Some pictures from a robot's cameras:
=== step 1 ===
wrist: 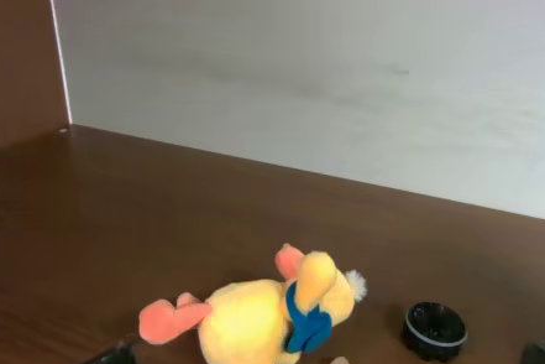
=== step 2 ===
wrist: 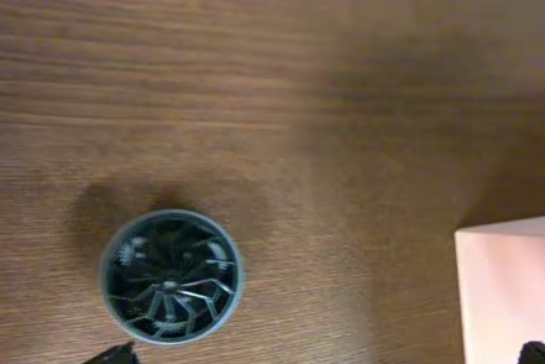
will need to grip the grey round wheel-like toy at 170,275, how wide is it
54 mm

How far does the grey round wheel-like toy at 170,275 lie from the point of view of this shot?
160 mm

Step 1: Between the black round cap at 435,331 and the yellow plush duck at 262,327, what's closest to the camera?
the yellow plush duck

